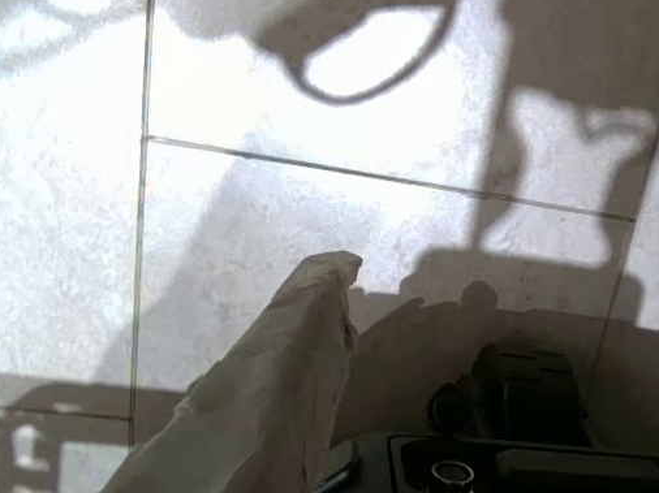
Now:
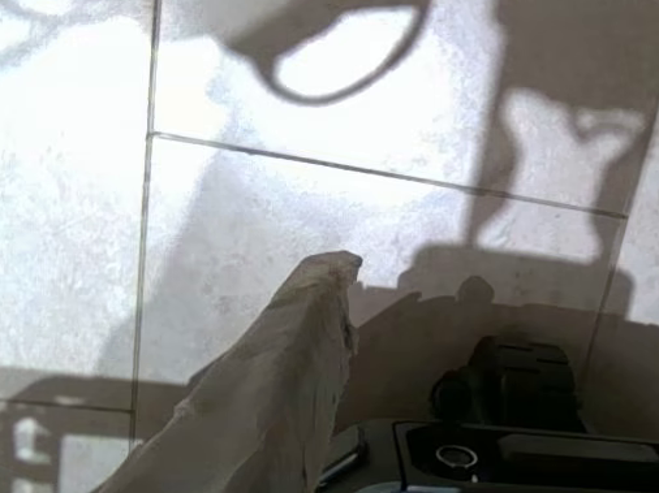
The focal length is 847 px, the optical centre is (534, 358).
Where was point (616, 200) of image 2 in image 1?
[624, 204]
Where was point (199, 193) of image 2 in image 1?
[196, 197]
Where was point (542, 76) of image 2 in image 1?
[548, 75]
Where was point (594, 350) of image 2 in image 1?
[601, 357]
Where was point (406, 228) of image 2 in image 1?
[408, 232]
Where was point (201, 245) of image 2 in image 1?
[198, 250]
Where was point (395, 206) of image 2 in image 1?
[397, 210]
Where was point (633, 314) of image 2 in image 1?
[642, 320]
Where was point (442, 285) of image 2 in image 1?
[444, 290]
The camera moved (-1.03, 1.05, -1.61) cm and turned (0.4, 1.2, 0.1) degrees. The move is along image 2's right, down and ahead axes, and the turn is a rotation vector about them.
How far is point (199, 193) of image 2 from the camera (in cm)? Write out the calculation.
In image 1: (196, 197)
Lens distortion: small
Without the rotation = (196, 197) rotated by (-0.4, -1.2, -0.1) degrees = (175, 202)
Disparity in x = 175 - 199 = -24 px
Pixels from centre = 175 - 534 = -359 px
Depth = (focal length × move right - pixels from centre × move ahead) / disparity = (847 × (-1.03) - (-359) × (-1.61)) / (-24) = (-872.41 - 577.99) / (-24) = -1450.4 / (-24) = 60.4 cm
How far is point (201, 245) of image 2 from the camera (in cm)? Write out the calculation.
In image 1: (198, 250)
Lens distortion: small
Without the rotation = (198, 250) rotated by (-0.4, -1.2, -0.1) degrees = (177, 256)
Disparity in x = 177 - 201 = -24 px
Pixels from centre = 177 - 534 = -357 px
Depth = (focal length × move right - pixels from centre × move ahead) / disparity = (847 × (-1.03) - (-357) × (-1.61)) / (-24) = (-872.41 - 574.77) / (-24) = -1447.18 / (-24) = 60.3 cm
